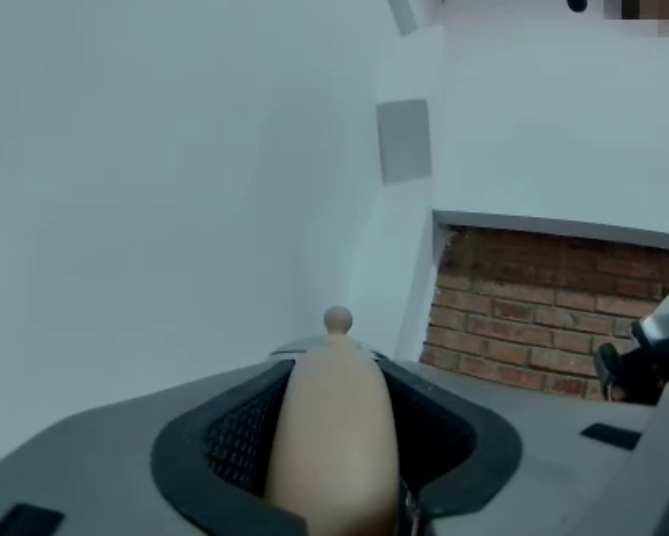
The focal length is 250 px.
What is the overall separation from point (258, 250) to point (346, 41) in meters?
0.526

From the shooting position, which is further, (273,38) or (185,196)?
(273,38)

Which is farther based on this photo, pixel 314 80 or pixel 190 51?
pixel 314 80

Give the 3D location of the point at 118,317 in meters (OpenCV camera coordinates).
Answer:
(-0.225, 0.057, 0.208)

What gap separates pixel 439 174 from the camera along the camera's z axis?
659 millimetres

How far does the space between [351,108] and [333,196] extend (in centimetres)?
22.5

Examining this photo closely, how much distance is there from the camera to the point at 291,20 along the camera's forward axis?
30.2cm

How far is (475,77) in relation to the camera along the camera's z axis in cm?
70.4

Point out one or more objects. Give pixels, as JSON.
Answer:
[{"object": "lid knob", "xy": [338, 319]}]

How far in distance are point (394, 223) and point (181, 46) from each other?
0.579 meters

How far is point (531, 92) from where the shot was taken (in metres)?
0.587

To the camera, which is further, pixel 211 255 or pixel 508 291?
pixel 508 291

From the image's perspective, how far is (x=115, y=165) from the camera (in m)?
0.179

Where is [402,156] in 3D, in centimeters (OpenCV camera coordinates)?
(19.1, -31.1, 63.3)

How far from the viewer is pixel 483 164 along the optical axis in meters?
0.613

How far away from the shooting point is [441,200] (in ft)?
2.120

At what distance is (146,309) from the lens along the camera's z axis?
233mm

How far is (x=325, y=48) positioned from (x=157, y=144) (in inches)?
15.79
